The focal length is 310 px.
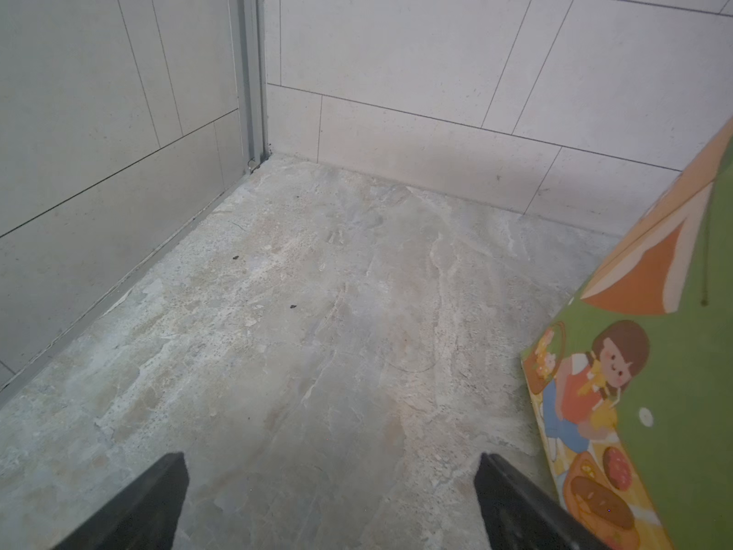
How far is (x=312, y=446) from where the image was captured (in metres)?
0.173

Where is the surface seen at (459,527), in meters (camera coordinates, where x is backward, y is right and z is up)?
(-0.161, 0.048, -0.124)

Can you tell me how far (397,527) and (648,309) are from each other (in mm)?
148

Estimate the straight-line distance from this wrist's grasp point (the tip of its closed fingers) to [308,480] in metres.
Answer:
0.089

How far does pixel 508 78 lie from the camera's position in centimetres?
38.4

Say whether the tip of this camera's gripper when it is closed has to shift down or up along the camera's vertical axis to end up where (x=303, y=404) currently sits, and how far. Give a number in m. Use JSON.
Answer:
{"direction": "down", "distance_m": 0.022}

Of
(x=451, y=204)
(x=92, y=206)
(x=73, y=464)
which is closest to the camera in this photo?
(x=73, y=464)

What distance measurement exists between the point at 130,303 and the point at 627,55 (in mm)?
516

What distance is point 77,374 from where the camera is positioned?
0.172 m

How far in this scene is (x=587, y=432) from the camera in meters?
0.154

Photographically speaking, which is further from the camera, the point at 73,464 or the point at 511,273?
the point at 511,273

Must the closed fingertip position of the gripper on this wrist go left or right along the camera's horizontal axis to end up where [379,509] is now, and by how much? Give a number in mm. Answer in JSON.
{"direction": "right", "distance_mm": 18}

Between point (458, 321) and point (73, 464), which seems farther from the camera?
point (458, 321)

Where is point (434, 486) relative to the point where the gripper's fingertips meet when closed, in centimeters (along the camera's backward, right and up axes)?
(-8.2, 4.9, -5.5)

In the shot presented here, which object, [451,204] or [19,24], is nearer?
[19,24]

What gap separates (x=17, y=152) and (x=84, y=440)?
17.9cm

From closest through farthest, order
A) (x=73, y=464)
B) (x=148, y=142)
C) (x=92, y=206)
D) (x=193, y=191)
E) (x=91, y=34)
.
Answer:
(x=73, y=464), (x=91, y=34), (x=92, y=206), (x=148, y=142), (x=193, y=191)

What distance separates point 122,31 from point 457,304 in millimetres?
345

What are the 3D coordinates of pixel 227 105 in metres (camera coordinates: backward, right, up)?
(-0.382, -0.178, 0.200)

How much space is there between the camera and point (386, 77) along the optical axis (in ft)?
1.324

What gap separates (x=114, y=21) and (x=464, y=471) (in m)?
0.384

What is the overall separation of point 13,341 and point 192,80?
0.277 meters

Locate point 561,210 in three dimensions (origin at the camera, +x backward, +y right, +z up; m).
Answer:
(-0.456, 0.260, 0.080)

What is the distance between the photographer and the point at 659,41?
1.146ft

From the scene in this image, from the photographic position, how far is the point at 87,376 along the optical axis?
0.173 metres

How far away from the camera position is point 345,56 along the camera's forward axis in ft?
1.303

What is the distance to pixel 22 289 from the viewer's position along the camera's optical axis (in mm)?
195
